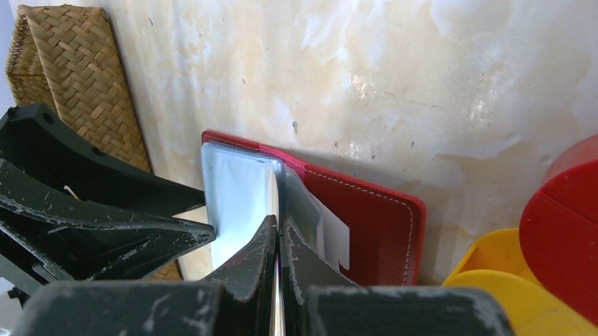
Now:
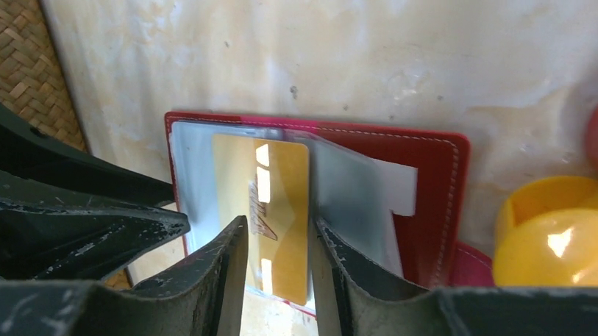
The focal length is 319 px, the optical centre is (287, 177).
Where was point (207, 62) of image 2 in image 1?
[230, 95]
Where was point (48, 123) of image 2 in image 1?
[118, 137]
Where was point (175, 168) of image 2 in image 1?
[204, 183]
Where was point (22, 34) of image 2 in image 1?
[100, 66]
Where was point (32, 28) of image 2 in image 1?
[108, 61]
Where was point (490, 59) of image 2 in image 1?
[454, 111]
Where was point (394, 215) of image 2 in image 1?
moved
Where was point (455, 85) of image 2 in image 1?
[425, 133]
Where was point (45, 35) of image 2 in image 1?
[117, 65]
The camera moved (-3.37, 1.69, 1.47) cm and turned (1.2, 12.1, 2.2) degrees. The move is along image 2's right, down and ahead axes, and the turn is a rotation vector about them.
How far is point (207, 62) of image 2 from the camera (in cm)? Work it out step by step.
In image 1: (230, 95)
Lens distortion: small
With the camera's turn undone = (230, 95) rotated by (-1.2, -12.1, -2.2) degrees = (154, 101)
Parallax in x = 154 - 207 = -53 px
Pixels from centre = 154 - 287 = -133 px
Depth = (focal length × move right - pixels from centre × move ahead) / parallax = (319 × (-3.37) - (-133) × 1.47) / (-53) = (-1075.03 - (-195.51)) / (-53) = -879.52 / (-53) = 16.6 cm
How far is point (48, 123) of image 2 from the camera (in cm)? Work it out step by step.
In image 1: (118, 137)
Lens distortion: small
With the camera's turn undone = (118, 137) rotated by (-1.2, -12.1, -2.2) degrees = (18, 147)
Parallax in x = 18 - 48 = -30 px
Pixels from centre = 18 - 287 = -269 px
Depth = (focal length × move right - pixels from centre × move ahead) / parallax = (319 × (-3.37) - (-269) × 1.47) / (-30) = (-1075.03 - (-395.43)) / (-30) = -679.6 / (-30) = 22.7 cm
